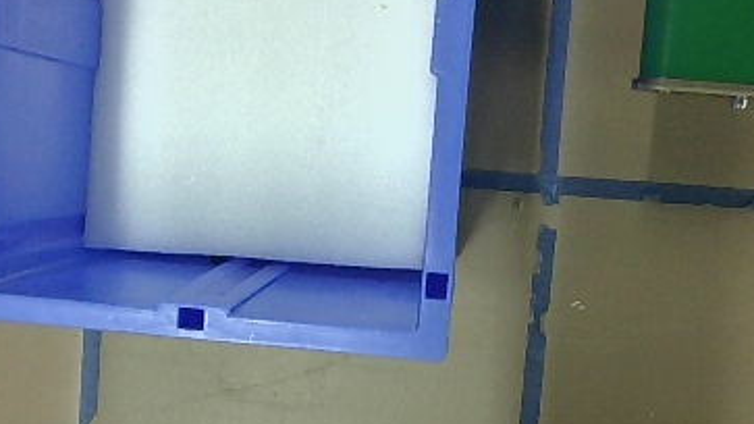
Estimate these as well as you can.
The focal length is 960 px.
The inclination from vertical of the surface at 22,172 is 3 degrees.
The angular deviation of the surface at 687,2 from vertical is 87 degrees.
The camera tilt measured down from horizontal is 83 degrees.
